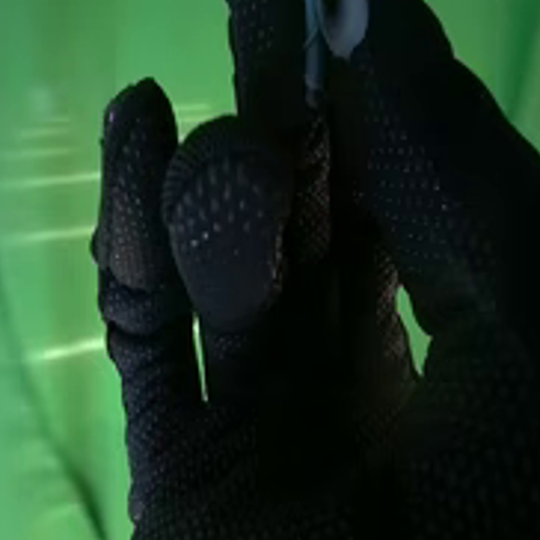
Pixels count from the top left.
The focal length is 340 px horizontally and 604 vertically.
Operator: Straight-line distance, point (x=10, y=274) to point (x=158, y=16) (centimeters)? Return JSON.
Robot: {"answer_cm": 40.1}
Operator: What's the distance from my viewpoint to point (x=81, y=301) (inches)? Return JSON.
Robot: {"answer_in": 26.5}
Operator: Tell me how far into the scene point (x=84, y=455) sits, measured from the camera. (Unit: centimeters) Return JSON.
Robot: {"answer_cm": 72.9}
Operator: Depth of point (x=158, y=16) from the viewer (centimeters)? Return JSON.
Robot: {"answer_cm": 64.2}
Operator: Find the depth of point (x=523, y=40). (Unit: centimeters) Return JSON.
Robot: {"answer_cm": 80.1}
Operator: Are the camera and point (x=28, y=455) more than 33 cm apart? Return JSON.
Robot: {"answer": true}
